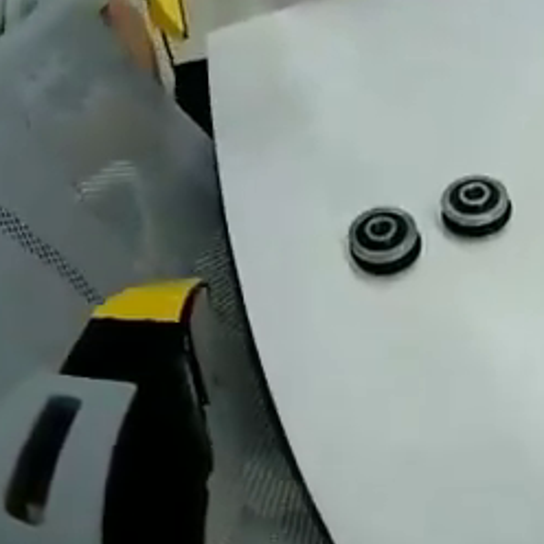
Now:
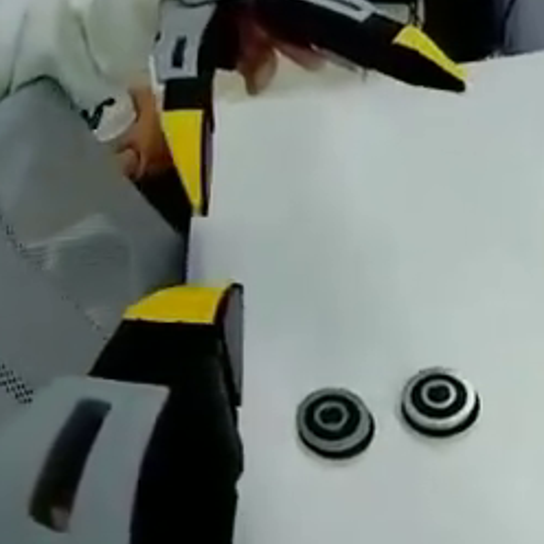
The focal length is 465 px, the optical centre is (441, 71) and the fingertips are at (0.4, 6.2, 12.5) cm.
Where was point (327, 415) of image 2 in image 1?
[378, 229]
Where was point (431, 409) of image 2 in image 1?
[468, 206]
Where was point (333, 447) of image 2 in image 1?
[384, 259]
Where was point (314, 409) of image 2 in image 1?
[365, 225]
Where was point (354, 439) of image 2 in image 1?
[402, 249]
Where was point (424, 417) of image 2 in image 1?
[463, 216]
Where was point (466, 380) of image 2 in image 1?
[495, 183]
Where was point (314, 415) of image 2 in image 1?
[365, 230]
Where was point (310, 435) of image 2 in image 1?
[362, 250]
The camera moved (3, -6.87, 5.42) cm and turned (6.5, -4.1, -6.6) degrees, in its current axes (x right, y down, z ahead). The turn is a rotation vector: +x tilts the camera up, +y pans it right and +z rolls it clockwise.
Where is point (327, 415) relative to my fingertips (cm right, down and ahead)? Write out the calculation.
Match in image 1: (378, 229)
Lens distortion: too large to triangulate
Depth ≈ 19.6 cm
Right of the camera ≈ -6.2 cm
Down from the camera ≈ 18.8 cm
From the fingertips = (right, down, depth) - fingertips = (-6.2, 18.8, 19.6) - (0.4, 6.2, 12.5) = (-6.6, 12.6, 7.1) cm
Between the fingers? no
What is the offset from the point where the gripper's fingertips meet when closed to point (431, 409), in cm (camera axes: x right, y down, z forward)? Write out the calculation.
Match in image 1: (468, 206)
Lens distortion: too large to triangulate
Depth ≈ 20.4 cm
Right of the camera ≈ -0.6 cm
Down from the camera ≈ 18.4 cm
From the fingertips = (right, down, depth) - fingertips = (-0.6, 18.4, 20.4) - (0.4, 6.2, 12.5) = (-1.0, 12.2, 7.9) cm
Between the fingers? no
